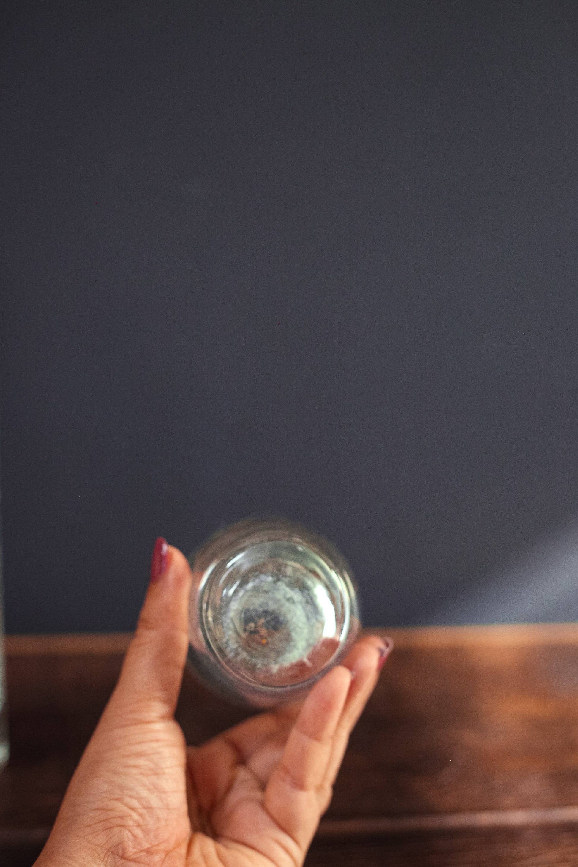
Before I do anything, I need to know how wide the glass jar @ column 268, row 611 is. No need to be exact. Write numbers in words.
sixty-five millimetres
